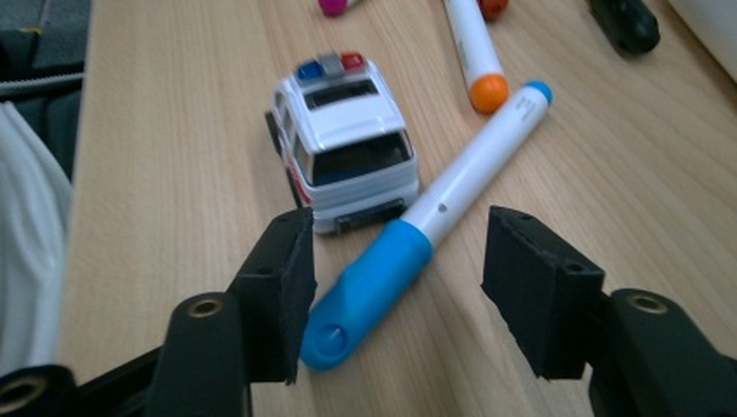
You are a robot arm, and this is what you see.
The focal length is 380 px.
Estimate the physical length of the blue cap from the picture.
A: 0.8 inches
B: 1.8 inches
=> B
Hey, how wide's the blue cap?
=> 0.6 inches
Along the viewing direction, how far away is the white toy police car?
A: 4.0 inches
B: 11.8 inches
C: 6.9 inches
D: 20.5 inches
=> A
